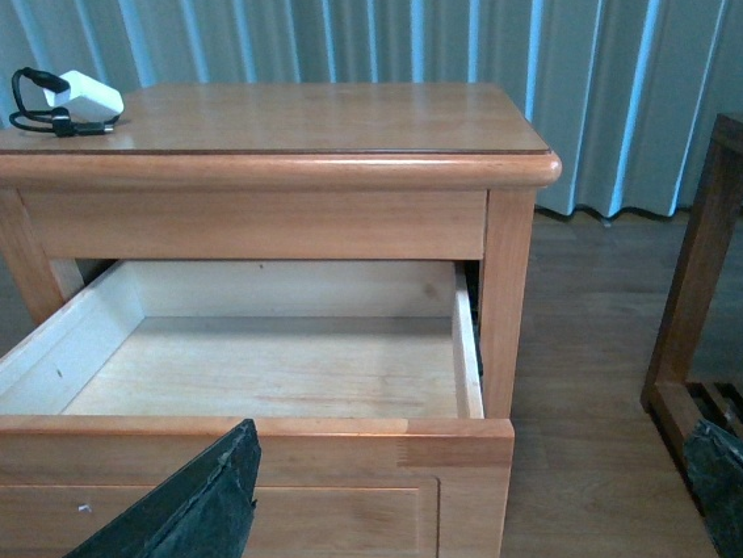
Camera view: the drawer seen at (345,355) left or right of the gripper?
Left for the drawer seen at (345,355).
how far is the drawer seen at (345,355) in front of gripper along the direction its pointing
The drawer seen at (345,355) is 34.0cm ahead.
